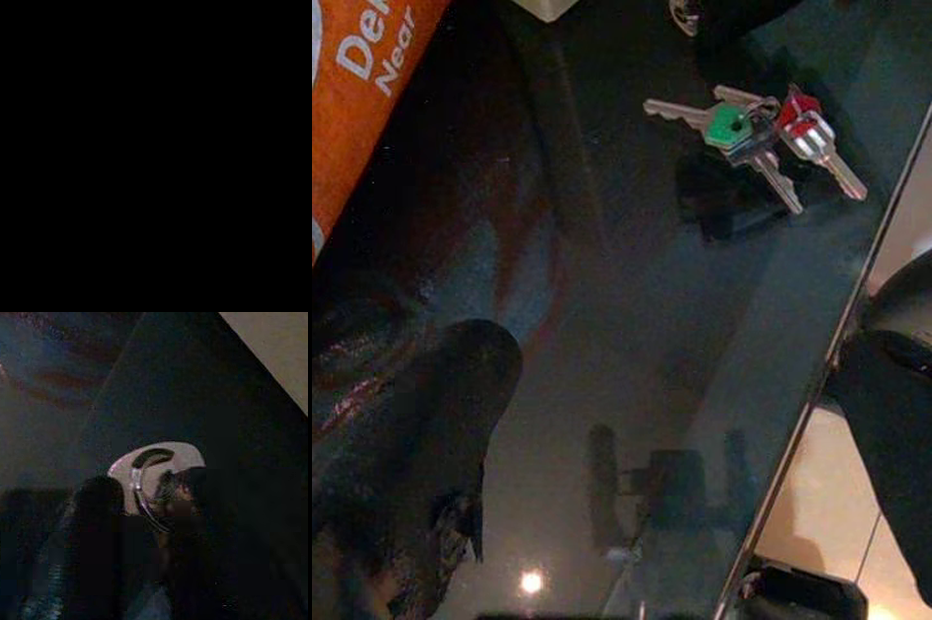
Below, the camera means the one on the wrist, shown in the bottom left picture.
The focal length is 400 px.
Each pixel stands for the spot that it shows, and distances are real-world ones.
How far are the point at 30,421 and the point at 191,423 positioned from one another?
5.0 cm

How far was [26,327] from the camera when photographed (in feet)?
0.373

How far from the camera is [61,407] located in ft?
0.377

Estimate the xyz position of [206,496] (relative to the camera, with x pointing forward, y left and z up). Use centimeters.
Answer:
(8.7, -1.1, -0.6)

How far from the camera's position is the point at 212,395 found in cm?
13.1

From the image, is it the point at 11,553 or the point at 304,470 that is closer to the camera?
the point at 11,553

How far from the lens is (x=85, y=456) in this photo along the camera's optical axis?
0.115m

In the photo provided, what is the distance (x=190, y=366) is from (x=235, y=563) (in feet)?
0.256

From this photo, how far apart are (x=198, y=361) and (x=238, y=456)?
3.3 centimetres

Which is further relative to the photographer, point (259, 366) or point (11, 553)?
point (259, 366)

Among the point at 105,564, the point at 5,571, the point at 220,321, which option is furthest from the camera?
the point at 220,321

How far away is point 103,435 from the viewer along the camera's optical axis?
0.385ft

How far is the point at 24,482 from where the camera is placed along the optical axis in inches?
4.33

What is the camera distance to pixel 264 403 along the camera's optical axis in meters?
0.136

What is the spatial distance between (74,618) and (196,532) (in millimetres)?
28

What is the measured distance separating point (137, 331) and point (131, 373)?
0.014 meters

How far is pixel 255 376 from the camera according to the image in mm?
136

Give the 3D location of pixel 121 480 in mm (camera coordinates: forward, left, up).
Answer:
(108, 9, -4)

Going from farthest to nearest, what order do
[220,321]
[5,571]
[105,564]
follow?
[220,321] > [5,571] > [105,564]

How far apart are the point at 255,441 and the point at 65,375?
0.211 feet

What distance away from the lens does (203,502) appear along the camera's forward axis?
0.277ft

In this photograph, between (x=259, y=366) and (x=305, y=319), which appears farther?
(x=259, y=366)

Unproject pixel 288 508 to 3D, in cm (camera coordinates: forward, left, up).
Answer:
(13.4, -4.3, -1.4)
